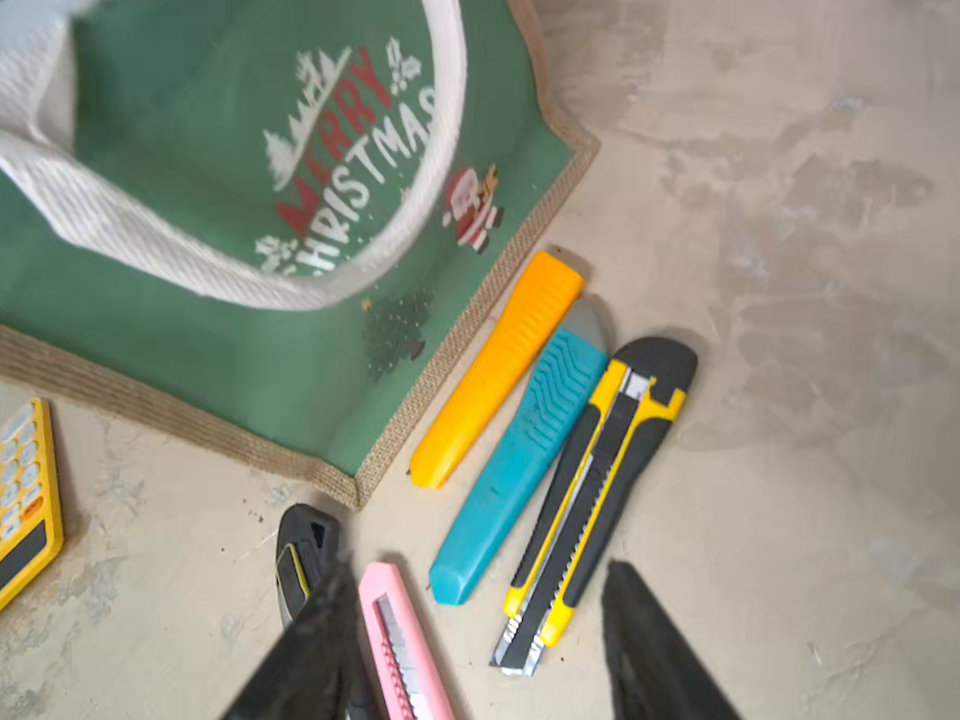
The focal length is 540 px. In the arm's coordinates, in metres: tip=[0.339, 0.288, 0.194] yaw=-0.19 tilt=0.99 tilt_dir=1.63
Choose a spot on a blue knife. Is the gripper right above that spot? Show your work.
Blue knife: pixel (571, 364)
Going straight down, the gripper lands at: (624, 602)
Error right in the image ≈ -0.013 m
Error up in the image ≈ 0.101 m
Image right, in the arm's axes = (cos(yaw), sin(yaw)) = (cos(-0.19), sin(-0.19)) = (0.982, -0.189)
Image up, in the arm's axes = (-sin(yaw), cos(yaw)) = (0.189, 0.982)
Move = error right * image right + error up * image up = -0.013 * (0.982, -0.189) + 0.101 * (0.189, 0.982) = (0.006, 0.102) m
Goal = tip + move = (0.339, 0.288) + (0.006, 0.102) = (0.345, 0.390) m
Length of the move = sqrt(0.006^2 + 0.102^2) = 0.102 m
Lined up (within 0.02 m)? 0.102 >= 0.02, so no
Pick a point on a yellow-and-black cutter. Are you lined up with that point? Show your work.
Yellow-and-black cutter: pixel (629, 414)
Going straight down, the gripper lands at: (624, 602)
Error right in the image ≈ 0.013 m
Error up in the image ≈ 0.074 m
Image right, in the arm's axes = (cos(yaw), sin(yaw)) = (cos(-0.19), sin(-0.19)) = (0.982, -0.189)
Image up, in the arm's axes = (-sin(yaw), cos(yaw)) = (0.189, 0.982)
Move = error right * image right + error up * image up = 0.013 * (0.982, -0.189) + 0.074 * (0.189, 0.982) = (0.027, 0.070) m
Goal = tip + move = (0.339, 0.288) + (0.027, 0.070) = (0.366, 0.358) m
Length of the move = sqrt(0.027^2 + 0.070^2) = 0.075 m
Lined up (within 0.02 m)? 0.075 >= 0.02, so no
